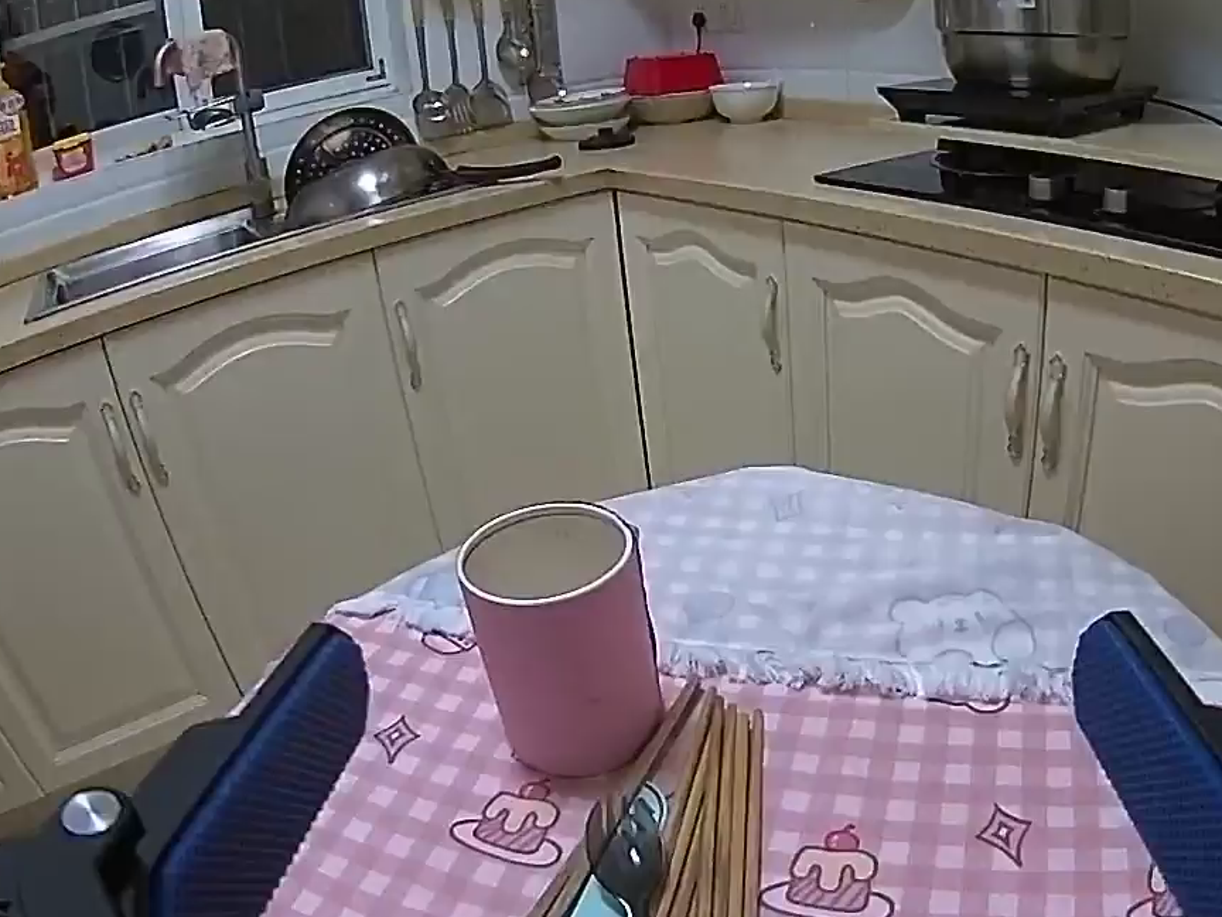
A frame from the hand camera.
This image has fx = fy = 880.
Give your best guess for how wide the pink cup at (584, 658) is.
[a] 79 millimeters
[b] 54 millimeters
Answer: a
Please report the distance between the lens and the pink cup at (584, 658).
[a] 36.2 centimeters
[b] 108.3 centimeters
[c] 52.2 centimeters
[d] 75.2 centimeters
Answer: a
